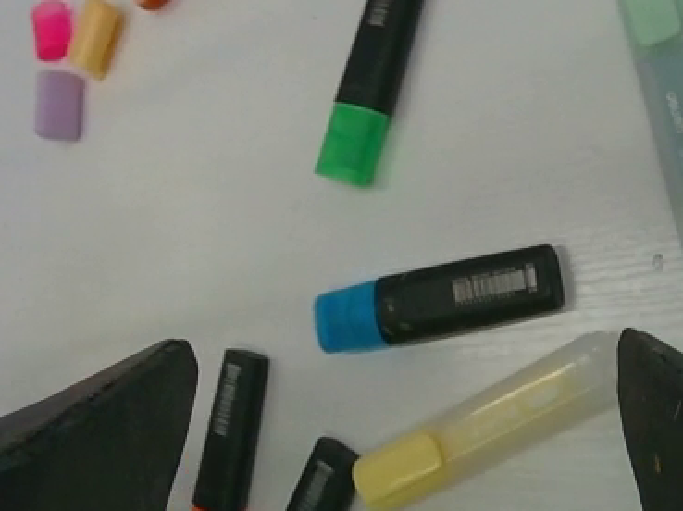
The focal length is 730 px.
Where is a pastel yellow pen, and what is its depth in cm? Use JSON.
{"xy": [563, 389], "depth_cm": 24.8}
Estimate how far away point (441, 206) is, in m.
0.295
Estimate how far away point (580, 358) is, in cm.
24.6
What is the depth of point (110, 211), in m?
0.414
